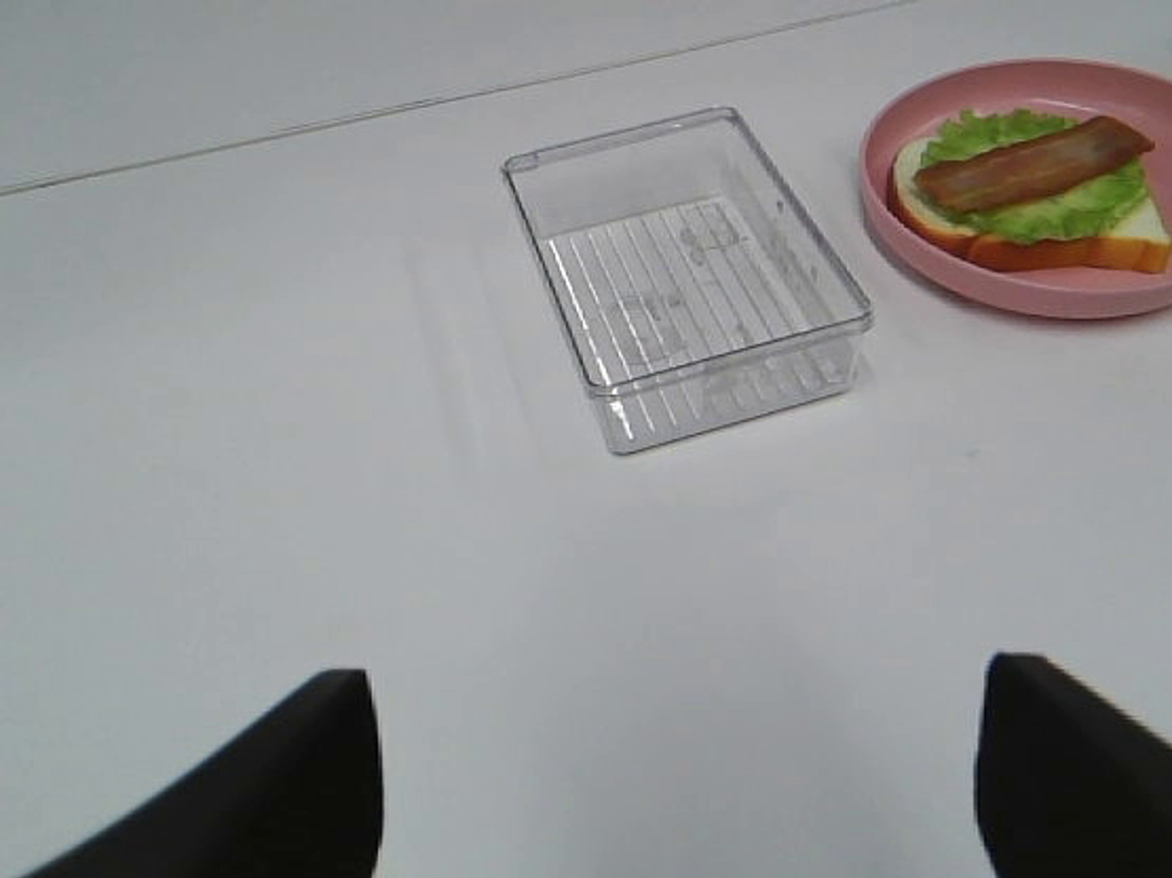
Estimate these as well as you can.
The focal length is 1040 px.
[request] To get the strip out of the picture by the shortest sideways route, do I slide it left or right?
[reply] Right
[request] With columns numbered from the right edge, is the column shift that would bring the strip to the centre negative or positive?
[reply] Positive
